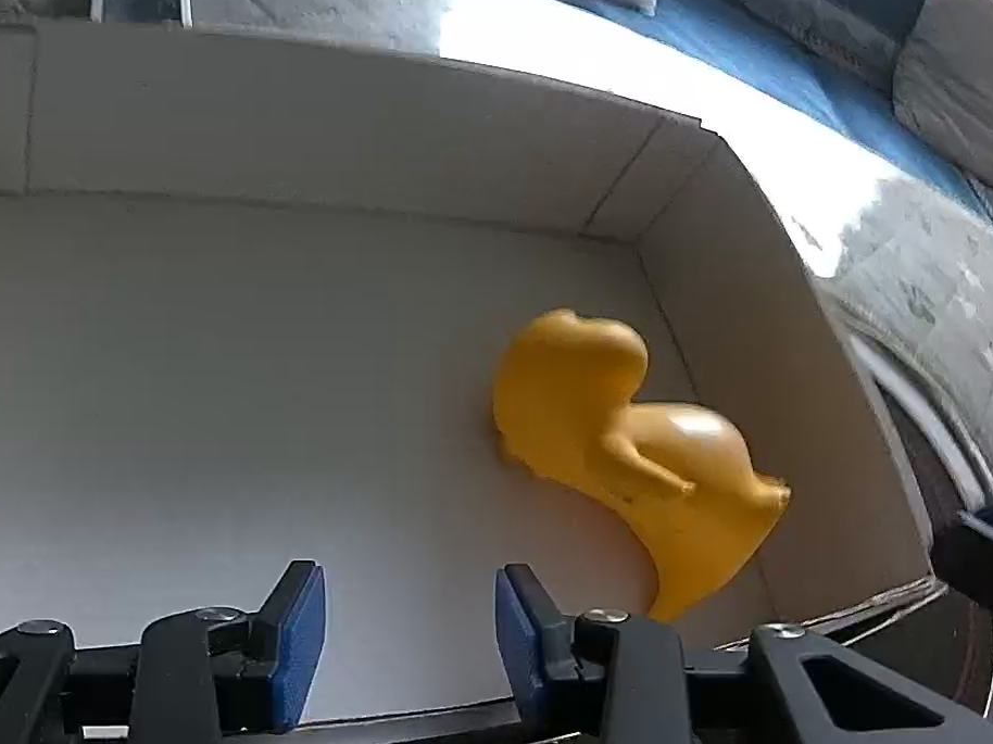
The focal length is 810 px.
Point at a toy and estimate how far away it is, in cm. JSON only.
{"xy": [674, 468], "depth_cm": 20.9}
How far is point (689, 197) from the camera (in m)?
0.299
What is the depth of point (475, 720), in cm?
12.8
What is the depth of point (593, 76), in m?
0.430
